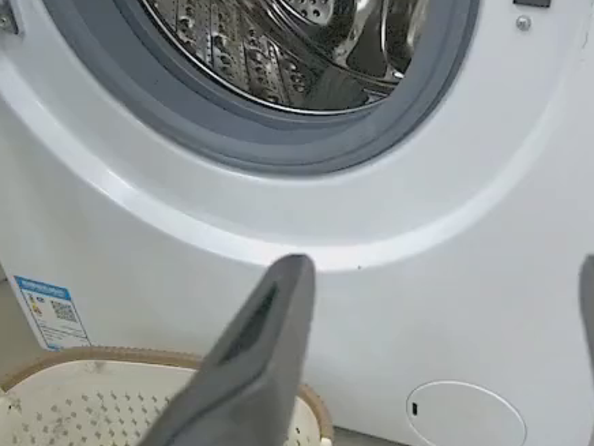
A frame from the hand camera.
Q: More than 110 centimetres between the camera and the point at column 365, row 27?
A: No.
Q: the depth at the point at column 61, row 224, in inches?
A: Around 26 inches.
